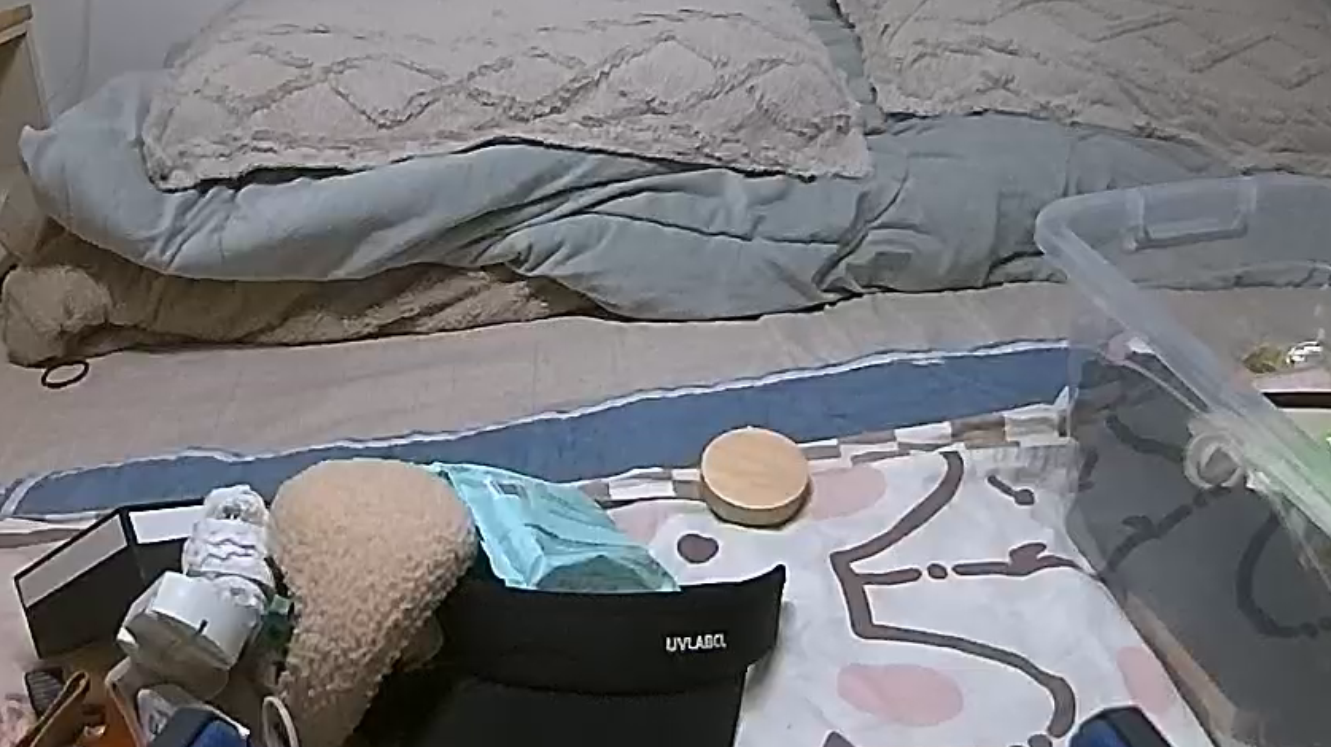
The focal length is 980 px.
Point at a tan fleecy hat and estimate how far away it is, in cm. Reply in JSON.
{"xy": [358, 592], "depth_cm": 40.8}
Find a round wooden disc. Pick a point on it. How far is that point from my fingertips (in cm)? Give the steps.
Where the fingertips would meet: at (648, 695), depth: about 13.1 cm
Round wooden disc: at (759, 476), depth: about 59.6 cm
Ahead = object depth - fingertip depth = 59.6 - 13.1 = 46.5 cm
Right of the fingertips: about 6.7 cm
Down from the fingertips: about -1.3 cm
Distance = sqrt(ahead^2 + right^2 + down^2) = sqrt(46.5^2 + 6.7^2 + (-1.3)^2) = 47.0 cm
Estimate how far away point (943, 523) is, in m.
0.58
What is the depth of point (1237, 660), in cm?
40.3
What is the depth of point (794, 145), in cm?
86.5
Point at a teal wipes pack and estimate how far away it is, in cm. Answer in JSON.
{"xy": [557, 536], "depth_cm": 49.9}
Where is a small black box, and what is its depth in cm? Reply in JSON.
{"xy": [88, 576], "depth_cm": 43.4}
